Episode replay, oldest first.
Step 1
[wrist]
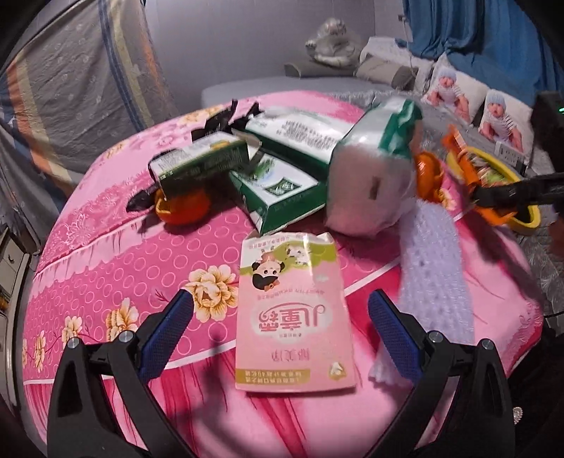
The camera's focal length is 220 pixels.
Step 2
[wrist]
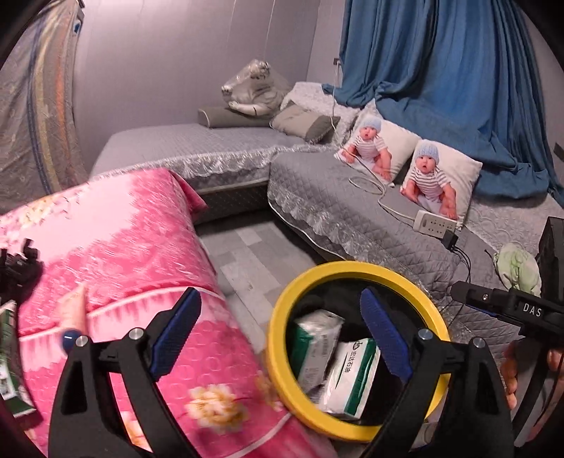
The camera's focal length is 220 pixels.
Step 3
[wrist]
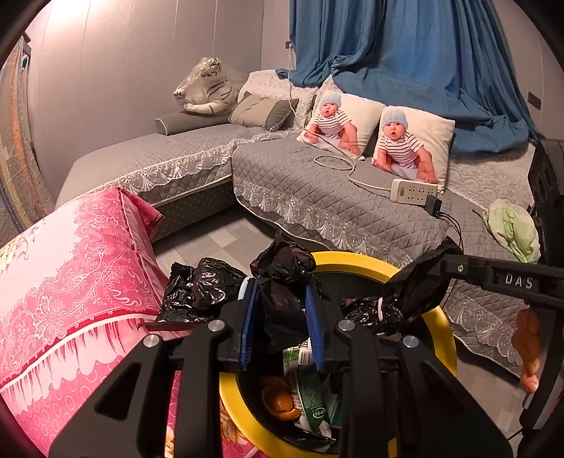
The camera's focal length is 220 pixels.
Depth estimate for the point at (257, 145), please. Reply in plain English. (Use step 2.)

Somewhere near 115.8 centimeters.

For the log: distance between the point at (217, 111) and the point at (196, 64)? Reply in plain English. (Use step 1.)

Close to 144.6 centimeters.

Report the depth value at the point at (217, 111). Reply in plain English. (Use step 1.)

The depth is 47.0 centimeters.

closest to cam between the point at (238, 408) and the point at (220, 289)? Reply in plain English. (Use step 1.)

The point at (238, 408), it seems.

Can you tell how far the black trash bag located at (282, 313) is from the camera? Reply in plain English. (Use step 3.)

The black trash bag located at (282, 313) sits about 11.0 centimeters away.

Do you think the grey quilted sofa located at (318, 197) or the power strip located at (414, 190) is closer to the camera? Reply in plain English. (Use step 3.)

The power strip is closer to the camera.

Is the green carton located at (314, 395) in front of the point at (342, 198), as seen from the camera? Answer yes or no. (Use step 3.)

yes

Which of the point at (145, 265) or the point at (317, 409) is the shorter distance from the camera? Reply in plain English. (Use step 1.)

Looks like the point at (317, 409).

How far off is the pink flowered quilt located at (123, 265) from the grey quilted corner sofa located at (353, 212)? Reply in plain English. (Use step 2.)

About 73.1 centimeters.

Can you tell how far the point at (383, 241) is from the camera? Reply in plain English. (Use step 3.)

The depth is 61.7 centimeters.

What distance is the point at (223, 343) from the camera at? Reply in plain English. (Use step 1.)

The depth is 12.5 centimeters.

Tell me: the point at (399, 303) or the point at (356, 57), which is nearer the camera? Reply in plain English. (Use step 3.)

That would be the point at (399, 303).

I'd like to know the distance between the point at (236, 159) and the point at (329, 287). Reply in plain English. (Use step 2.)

It comes to 86.6 centimeters.

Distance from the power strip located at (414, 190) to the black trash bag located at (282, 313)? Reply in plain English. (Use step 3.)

Straight line: 68.6 centimeters.

